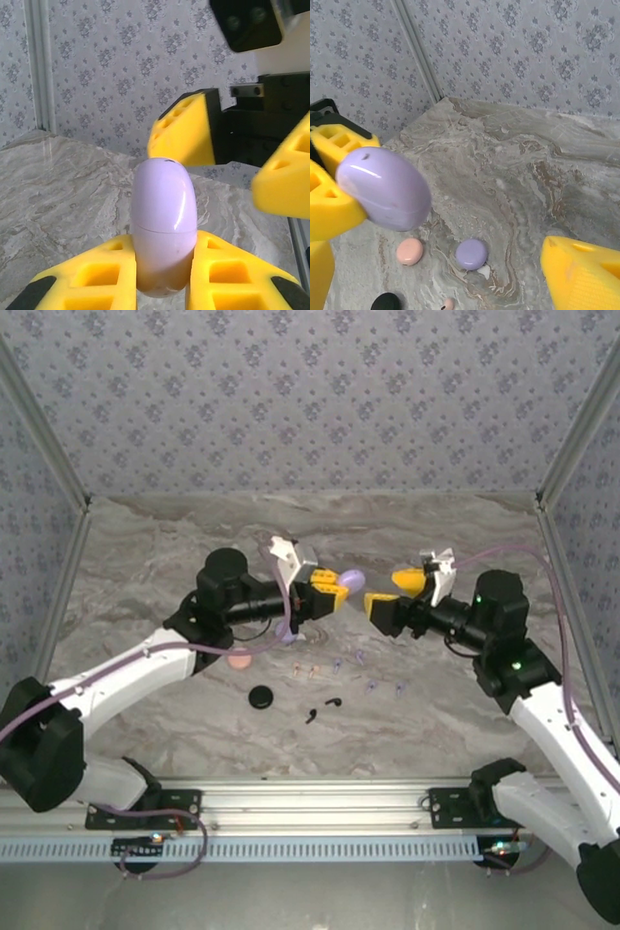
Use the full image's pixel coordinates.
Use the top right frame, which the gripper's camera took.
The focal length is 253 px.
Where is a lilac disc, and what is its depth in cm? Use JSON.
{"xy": [472, 254], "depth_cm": 38.7}
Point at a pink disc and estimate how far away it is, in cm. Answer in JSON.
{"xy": [410, 252], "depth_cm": 43.4}
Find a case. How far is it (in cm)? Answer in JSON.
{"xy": [385, 187], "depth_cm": 10.7}
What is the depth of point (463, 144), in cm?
65.1
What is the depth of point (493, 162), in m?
0.559
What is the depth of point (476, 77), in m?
0.773
